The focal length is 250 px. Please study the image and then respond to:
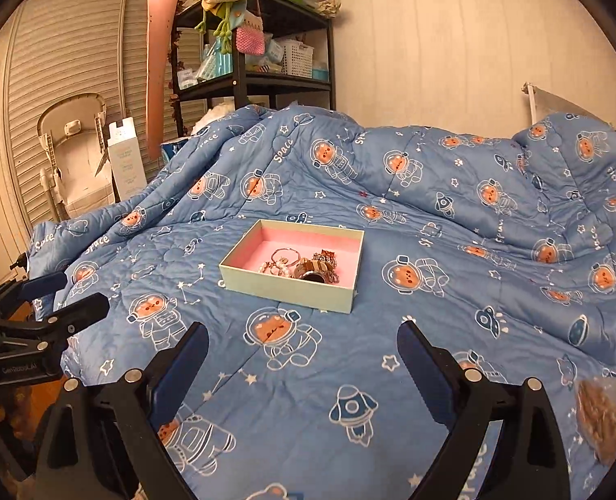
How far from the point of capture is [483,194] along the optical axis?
0.51 meters

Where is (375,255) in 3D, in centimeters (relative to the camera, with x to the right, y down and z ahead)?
(12.0, 1.0, 43.2)

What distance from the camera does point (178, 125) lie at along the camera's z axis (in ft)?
3.38

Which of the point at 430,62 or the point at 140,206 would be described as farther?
the point at 430,62

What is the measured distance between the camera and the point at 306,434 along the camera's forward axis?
7.43 inches

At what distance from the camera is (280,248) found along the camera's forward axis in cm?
46.9

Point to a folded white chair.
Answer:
(75, 153)

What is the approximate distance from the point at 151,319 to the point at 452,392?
1.216 ft

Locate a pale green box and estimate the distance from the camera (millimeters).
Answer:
[286, 291], 344 millimeters

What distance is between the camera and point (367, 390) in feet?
0.75

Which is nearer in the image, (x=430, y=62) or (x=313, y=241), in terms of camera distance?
(x=313, y=241)

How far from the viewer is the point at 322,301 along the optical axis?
33.5 centimetres

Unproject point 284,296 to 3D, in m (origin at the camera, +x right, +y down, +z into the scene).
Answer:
(-0.033, 0.067, 0.352)

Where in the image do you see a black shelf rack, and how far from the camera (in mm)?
(258, 76), 816 mm

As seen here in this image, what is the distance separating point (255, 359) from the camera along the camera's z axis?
0.890 feet

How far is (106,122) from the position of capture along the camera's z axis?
1.06m

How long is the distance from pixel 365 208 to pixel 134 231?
22.84 inches

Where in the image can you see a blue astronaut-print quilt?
(343, 348)

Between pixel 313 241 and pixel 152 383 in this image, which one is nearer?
pixel 152 383

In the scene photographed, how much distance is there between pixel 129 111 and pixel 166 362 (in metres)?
1.90

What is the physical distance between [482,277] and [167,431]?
1.577 ft
